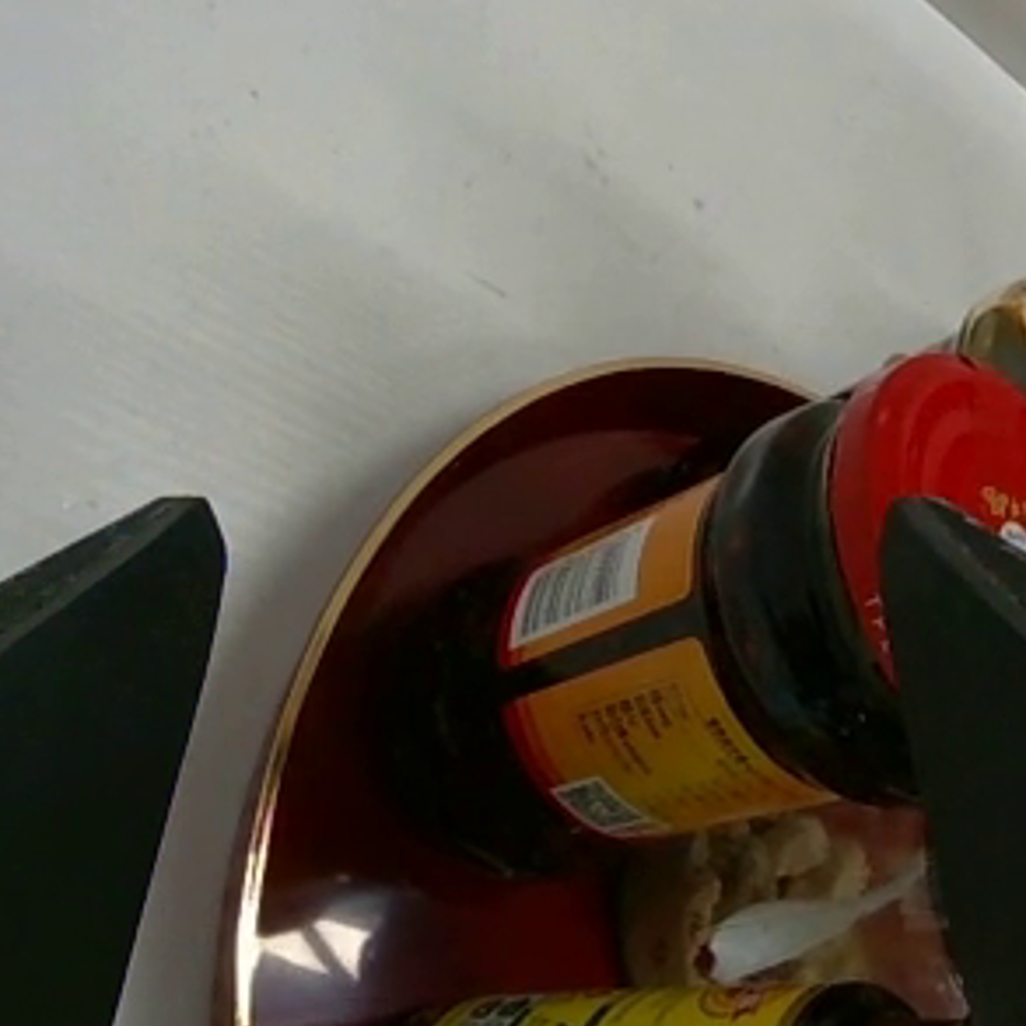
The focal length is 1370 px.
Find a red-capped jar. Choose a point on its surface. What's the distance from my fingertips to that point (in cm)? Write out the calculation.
Where the fingertips would meet: at (542, 528), depth: about 14.9 cm
Red-capped jar: at (677, 674), depth: about 21.4 cm
Ahead = object depth - fingertip depth = 21.4 - 14.9 = 6.5 cm
Right of the fingertips: about 1.9 cm
Down from the fingertips: about 3.0 cm
Distance = sqrt(ahead^2 + right^2 + down^2) = sqrt(6.5^2 + 1.9^2 + 3.0^2) = 7.4 cm
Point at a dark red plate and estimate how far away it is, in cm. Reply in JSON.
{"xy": [358, 926], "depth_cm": 25.5}
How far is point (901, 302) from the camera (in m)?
0.48
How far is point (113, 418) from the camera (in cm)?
27.0
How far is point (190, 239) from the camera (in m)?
0.30
